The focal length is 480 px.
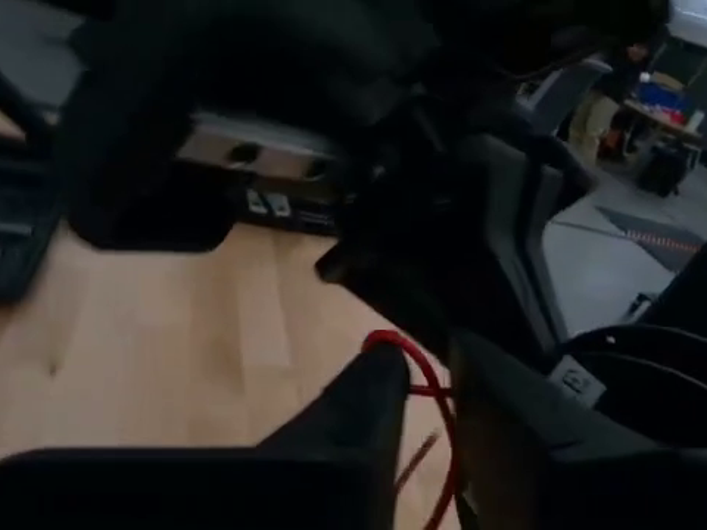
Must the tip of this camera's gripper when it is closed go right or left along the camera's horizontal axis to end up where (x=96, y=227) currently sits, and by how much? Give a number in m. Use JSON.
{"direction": "left", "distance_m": 0.063}

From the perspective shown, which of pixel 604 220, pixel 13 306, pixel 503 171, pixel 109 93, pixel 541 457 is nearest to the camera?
pixel 541 457

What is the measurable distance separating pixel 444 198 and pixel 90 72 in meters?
0.07

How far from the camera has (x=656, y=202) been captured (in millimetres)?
5071

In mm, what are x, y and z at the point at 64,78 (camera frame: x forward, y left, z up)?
(2602, 1532, 988)

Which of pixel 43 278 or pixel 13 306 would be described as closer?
pixel 13 306

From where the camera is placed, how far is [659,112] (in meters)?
5.02

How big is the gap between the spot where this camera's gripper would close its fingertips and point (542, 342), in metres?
0.03

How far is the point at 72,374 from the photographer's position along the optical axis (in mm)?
355

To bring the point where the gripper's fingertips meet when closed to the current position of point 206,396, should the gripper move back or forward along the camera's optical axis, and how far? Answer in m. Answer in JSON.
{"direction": "forward", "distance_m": 0.269}

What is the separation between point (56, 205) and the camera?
0.48 meters

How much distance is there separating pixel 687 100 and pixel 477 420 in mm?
6194

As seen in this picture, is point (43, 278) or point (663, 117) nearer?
point (43, 278)

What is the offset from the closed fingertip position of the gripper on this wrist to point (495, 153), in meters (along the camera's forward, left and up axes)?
(0.012, -0.020, 0.047)

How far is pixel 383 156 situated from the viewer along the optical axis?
11.9 cm

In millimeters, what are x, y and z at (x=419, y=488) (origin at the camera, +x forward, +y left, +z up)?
(371, -52, -175)

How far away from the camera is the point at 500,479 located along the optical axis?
7.3cm

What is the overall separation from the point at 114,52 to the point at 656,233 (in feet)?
16.86

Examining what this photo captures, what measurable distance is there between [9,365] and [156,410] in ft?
0.34

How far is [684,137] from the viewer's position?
193.15 inches

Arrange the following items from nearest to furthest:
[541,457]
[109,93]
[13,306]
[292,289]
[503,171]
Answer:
1. [541,457]
2. [109,93]
3. [503,171]
4. [13,306]
5. [292,289]

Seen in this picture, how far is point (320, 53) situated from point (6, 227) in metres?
0.46

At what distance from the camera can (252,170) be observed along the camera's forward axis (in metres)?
0.09

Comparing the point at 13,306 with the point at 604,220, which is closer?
the point at 13,306

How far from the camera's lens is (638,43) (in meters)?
0.13

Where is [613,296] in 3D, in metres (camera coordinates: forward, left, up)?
(2.863, -1.609, -0.197)

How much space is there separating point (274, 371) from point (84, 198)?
1.154 feet
